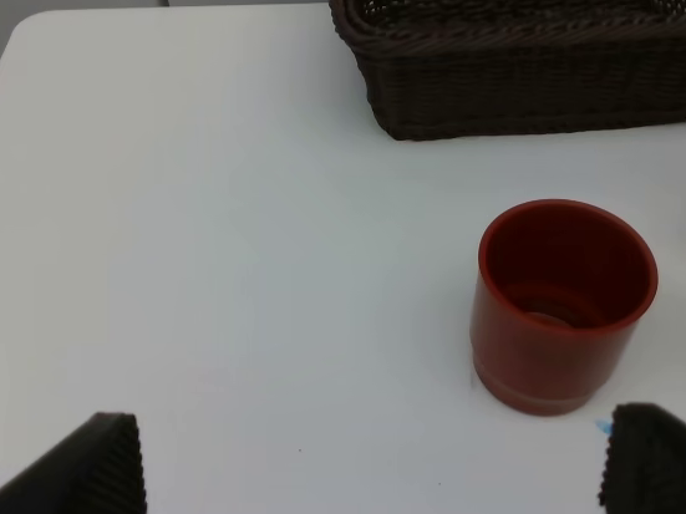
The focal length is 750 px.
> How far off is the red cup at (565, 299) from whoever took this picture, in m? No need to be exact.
I'd estimate 0.44 metres.
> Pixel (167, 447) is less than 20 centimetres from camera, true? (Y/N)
N
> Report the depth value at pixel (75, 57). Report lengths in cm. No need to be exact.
It's 62 centimetres away.
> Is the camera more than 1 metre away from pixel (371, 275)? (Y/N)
N
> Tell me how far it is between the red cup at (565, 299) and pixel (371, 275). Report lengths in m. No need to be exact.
0.12 metres
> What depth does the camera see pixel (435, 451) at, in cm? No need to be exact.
I'd estimate 41 centimetres.
